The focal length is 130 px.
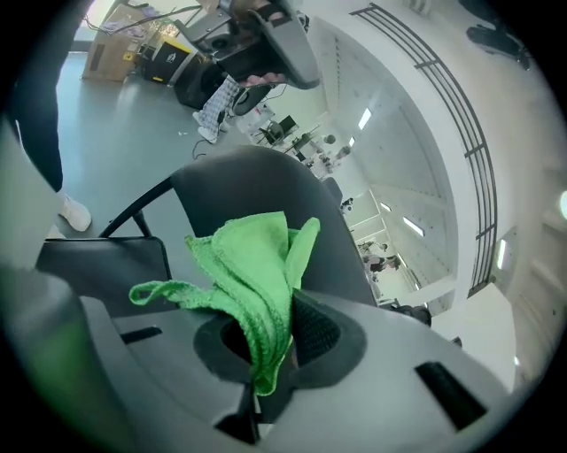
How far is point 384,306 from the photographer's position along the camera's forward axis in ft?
5.335

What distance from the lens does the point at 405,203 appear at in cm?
312.3

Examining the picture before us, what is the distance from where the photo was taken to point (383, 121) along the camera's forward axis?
6.722 feet

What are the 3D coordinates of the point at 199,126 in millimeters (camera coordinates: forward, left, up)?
(1096, 886, 1043)

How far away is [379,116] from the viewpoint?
203.1 cm

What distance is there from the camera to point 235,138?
1.620 metres

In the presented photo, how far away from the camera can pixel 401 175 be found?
2.630m

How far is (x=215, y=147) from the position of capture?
47.12 inches

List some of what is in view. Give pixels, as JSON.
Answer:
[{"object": "green cloth", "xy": [253, 279]}]

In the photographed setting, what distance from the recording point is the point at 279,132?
3.112 m

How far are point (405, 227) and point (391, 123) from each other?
3528 mm

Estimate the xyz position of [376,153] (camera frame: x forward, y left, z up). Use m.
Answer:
(3.333, -2.856, 2.194)
